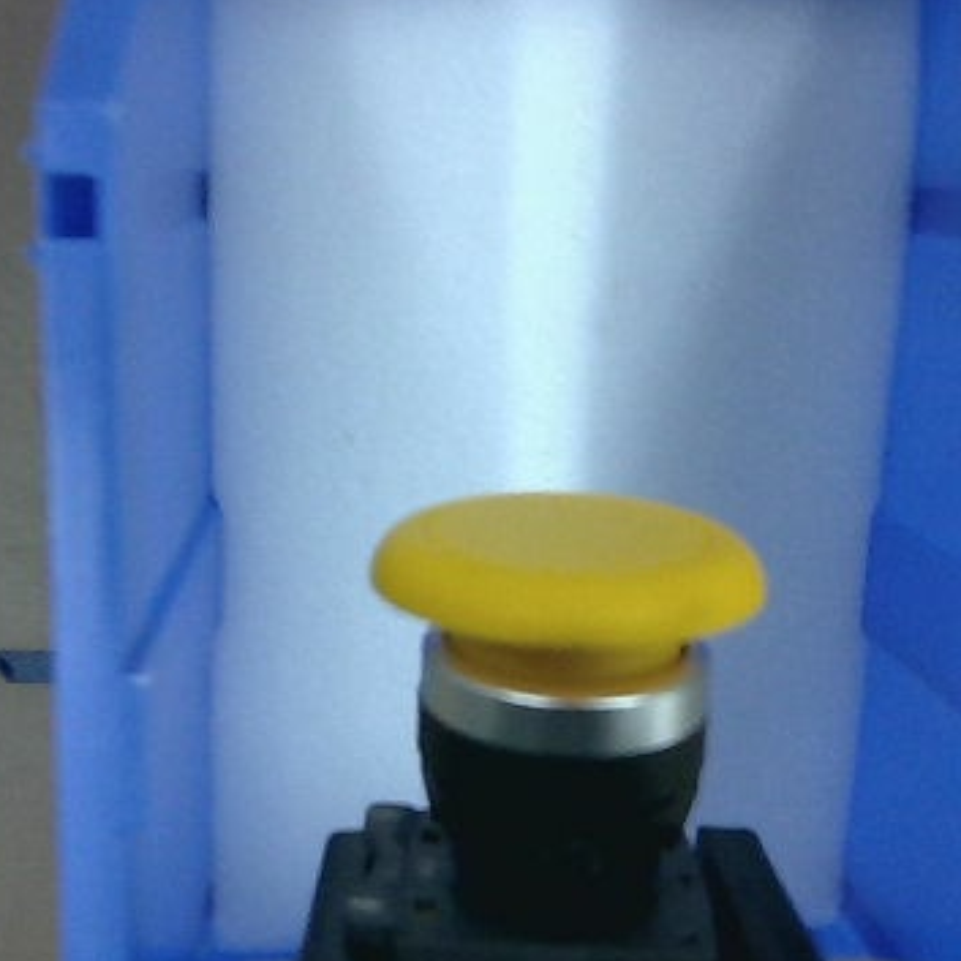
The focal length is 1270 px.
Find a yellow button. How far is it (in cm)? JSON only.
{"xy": [619, 581], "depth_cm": 13.2}
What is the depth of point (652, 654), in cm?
13.5
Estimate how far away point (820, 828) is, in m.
0.349
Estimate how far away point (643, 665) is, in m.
0.134
